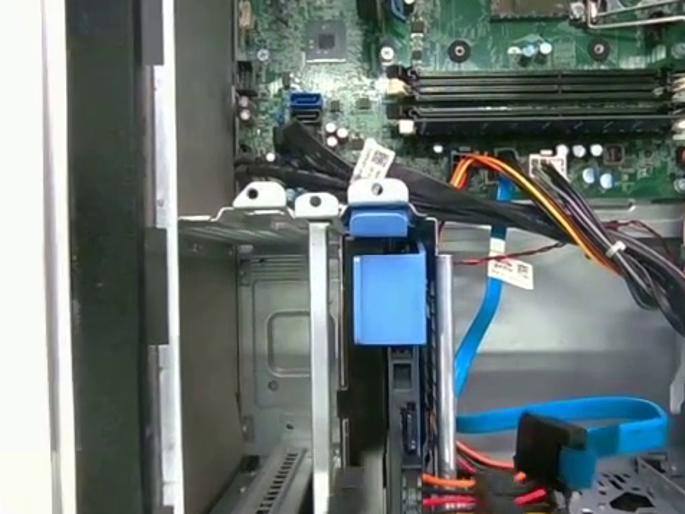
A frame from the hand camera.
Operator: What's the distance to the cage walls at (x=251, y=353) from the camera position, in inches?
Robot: About 12.6 inches.
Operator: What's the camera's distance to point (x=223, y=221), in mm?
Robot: About 178 millimeters.
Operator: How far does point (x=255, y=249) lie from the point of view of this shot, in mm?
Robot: About 322 millimeters.
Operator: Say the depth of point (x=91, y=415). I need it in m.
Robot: About 0.154 meters.
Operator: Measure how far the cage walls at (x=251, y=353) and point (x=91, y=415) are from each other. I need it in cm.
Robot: About 16.8 centimeters.
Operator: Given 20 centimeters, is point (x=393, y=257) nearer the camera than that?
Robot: Yes.
